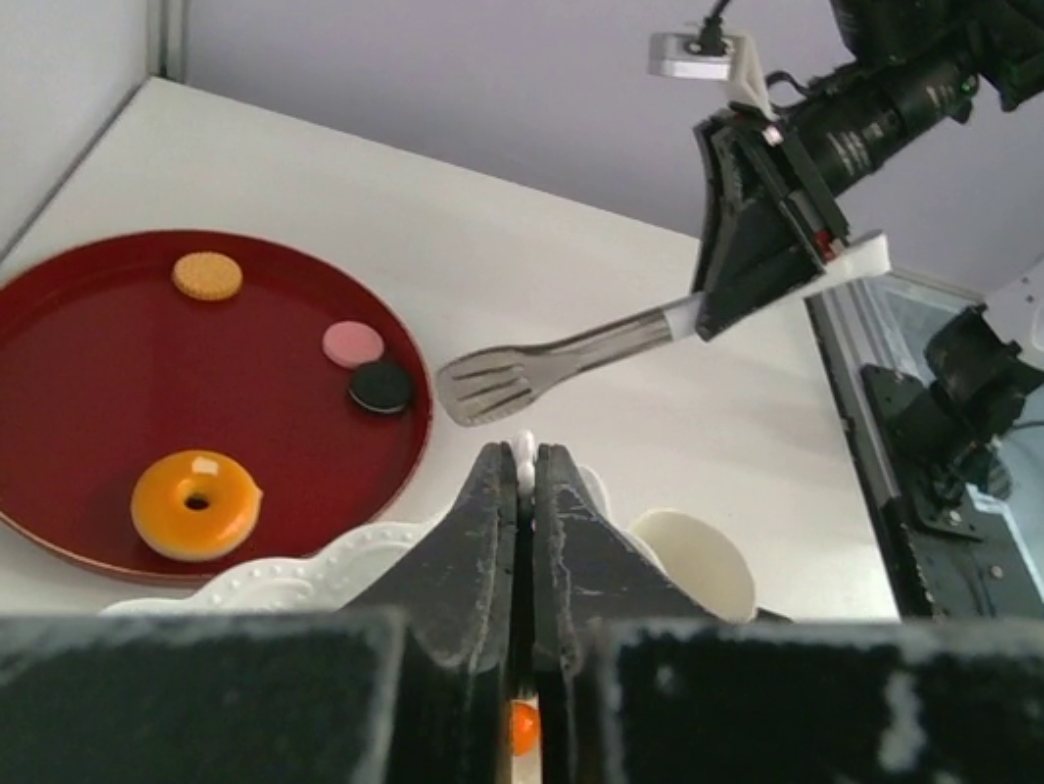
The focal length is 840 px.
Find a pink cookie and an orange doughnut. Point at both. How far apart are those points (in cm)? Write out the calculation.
Pink cookie: at (351, 338), depth ≈ 64.5 cm
Orange doughnut: at (194, 502), depth ≈ 49.2 cm
Gap in the image plane ≈ 11.6 cm
Depth gap = 64.5 - 49.2 = 15.3 cm
Total distance = sqrt(gap in the image plane^2 + depth gap^2) = sqrt(11.6^2 + 15.3^2) = 19.2 cm
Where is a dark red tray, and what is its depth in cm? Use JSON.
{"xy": [108, 375], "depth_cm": 55.7}
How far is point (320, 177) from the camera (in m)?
0.79
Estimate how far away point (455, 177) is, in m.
0.86
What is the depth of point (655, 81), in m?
0.87
